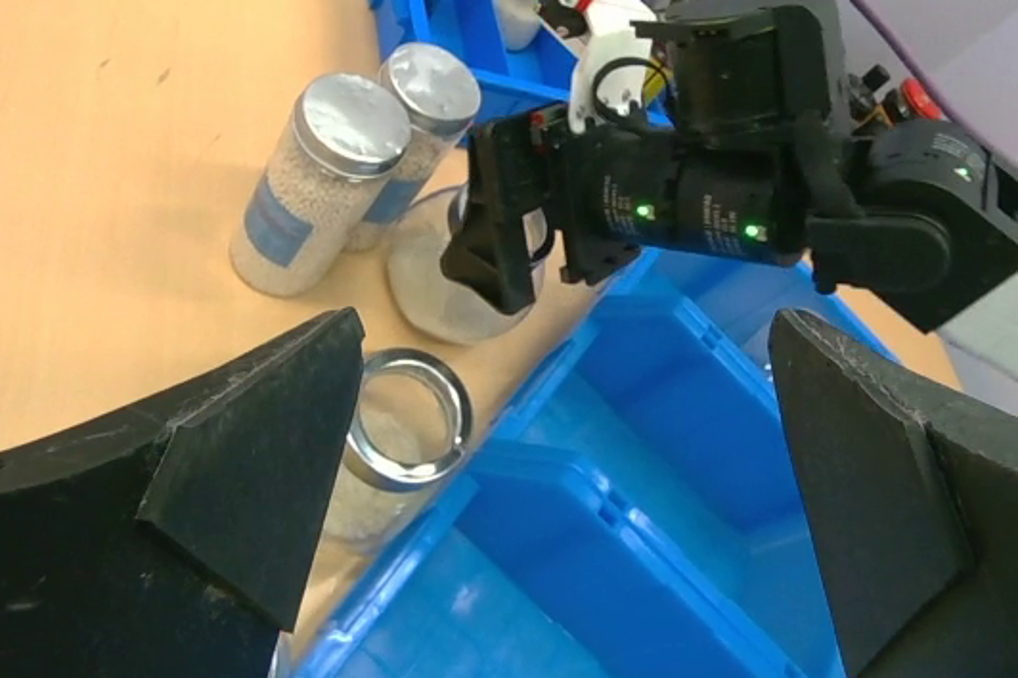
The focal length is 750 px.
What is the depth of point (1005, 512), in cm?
6.5
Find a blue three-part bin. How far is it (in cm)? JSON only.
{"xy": [620, 541], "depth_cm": 38.2}
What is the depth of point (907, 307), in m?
0.310
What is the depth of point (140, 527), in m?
0.080
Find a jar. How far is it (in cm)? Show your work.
Position in the image: (345, 138)
Edge pixels: (269, 163), (366, 209)
Apparent span = √((366 - 269)² + (209 - 163)²) = 107 px
Physical span ≈ 5.4 cm
Distance from the camera = focal length · physical span / apparent span = 750 · 5.4 / 107 = 37.9 cm
